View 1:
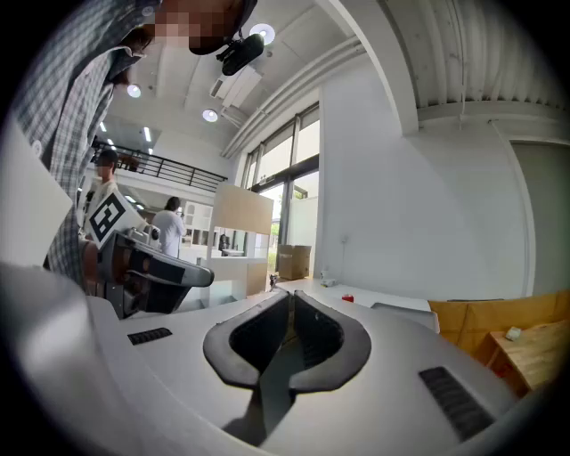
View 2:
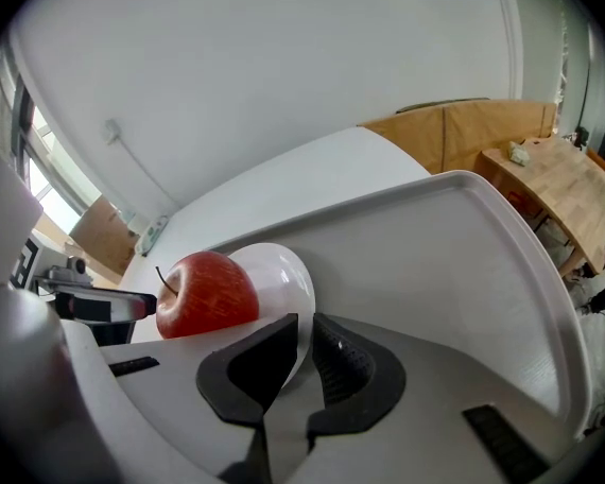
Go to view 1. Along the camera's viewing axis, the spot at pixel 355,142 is 1.46m out.
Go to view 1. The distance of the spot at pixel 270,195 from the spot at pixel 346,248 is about 2.48m.
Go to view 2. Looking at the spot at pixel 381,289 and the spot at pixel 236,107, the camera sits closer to the spot at pixel 381,289.
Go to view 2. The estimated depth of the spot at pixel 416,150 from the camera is 0.49m.
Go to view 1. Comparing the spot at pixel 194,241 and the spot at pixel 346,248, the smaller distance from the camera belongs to the spot at pixel 346,248.
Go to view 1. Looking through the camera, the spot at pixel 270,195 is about 3.36m away.
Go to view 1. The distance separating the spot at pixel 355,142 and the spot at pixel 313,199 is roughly 1.12m.
